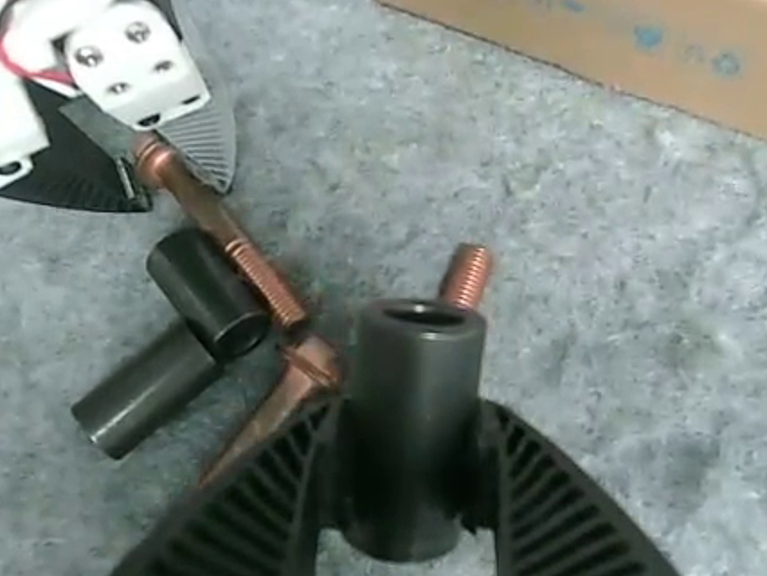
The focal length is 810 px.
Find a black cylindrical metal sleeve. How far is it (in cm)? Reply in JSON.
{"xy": [191, 270], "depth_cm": 21.0}
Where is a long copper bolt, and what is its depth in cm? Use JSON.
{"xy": [161, 170], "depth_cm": 22.8}
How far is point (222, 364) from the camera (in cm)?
20.6
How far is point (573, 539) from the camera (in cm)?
9.4
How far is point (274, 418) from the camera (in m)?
0.20
